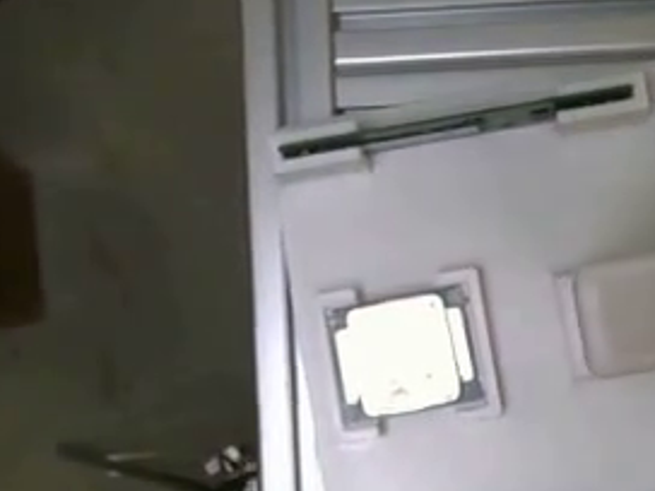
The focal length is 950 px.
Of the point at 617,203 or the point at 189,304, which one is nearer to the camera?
the point at 617,203

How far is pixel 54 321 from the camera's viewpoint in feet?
4.34

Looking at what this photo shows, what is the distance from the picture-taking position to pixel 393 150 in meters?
0.38

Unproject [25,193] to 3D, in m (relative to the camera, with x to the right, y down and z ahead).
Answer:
(-0.391, -0.066, 1.347)

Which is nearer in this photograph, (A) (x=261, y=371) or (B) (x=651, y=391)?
(B) (x=651, y=391)

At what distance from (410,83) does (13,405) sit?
1068mm

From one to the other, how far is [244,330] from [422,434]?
0.91 m

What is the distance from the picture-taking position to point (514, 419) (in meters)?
0.36

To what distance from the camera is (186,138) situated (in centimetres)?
130.8

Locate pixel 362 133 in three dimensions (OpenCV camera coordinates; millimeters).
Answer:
(14, -42, 361)

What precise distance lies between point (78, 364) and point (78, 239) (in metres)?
0.17

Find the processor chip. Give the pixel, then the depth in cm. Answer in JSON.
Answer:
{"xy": [400, 357], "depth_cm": 35.8}

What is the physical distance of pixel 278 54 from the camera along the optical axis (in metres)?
0.40

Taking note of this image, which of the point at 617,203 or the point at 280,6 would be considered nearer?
the point at 617,203

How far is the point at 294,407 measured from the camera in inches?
15.31

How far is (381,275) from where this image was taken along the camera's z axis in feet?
1.23

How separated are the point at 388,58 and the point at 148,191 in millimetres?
953

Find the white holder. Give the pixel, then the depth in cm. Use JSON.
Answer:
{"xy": [550, 460], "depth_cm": 35.5}

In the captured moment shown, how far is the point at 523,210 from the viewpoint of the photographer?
0.37 m
